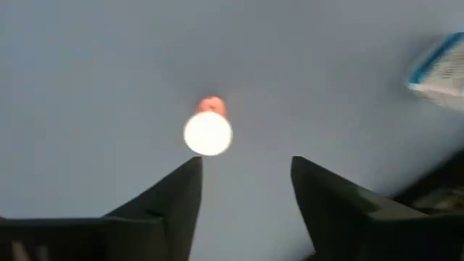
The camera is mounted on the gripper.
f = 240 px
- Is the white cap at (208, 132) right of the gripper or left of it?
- left
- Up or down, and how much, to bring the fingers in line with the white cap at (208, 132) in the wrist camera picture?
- up 4 millimeters
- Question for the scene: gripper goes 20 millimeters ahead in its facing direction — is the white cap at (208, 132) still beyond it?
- yes
